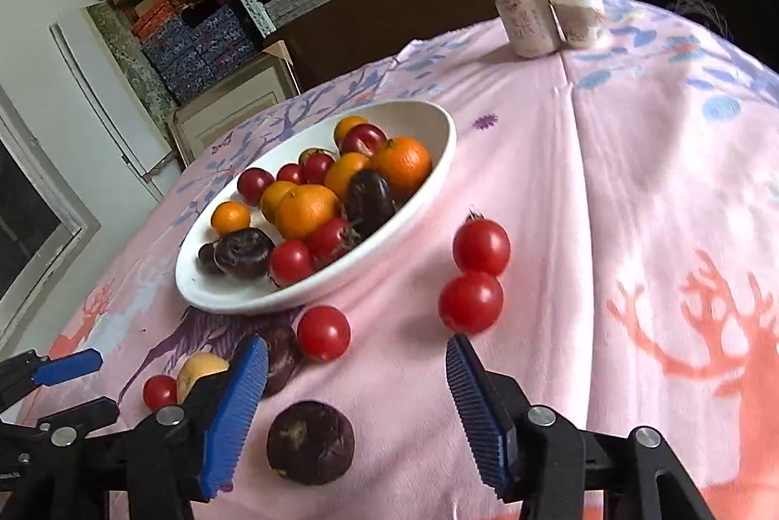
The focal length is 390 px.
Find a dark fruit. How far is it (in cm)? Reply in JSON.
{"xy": [312, 442], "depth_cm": 14.2}
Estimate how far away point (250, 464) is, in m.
0.172
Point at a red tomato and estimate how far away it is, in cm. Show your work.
Position in the image: (471, 301)
Opposite edges: (442, 319), (500, 286)
Apparent size = sqrt((500 - 442)**2 + (319 - 286)**2) = 67 px
Actual size ~ 3.0 cm
Distance = focal length * actual size / apparent size = 390 * 3.0 / 67 = 17.5 cm
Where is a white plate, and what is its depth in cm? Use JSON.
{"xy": [402, 118], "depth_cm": 33.9}
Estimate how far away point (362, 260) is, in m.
0.206
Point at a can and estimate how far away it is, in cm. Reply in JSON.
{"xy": [527, 17], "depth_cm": 34.6}
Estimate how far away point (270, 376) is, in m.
0.191
